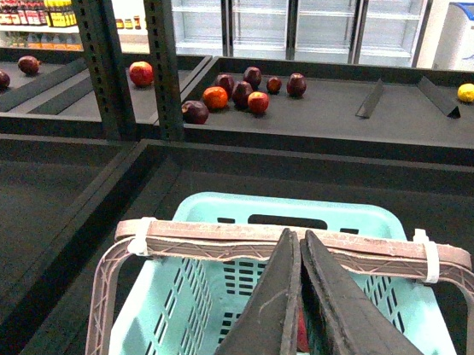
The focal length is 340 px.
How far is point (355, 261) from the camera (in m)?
0.236
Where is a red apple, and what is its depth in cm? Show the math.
Position in the image: (258, 101)
Opposite edges: (258, 91), (258, 113)
Size in the image = 113 - 91 = 22 px
True size ~ 7.8 cm
Distance from the camera = focal length * true size / size in the image = 340 * 7.8 / 22 = 120.5 cm
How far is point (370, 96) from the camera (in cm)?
132.8
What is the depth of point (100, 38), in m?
0.739
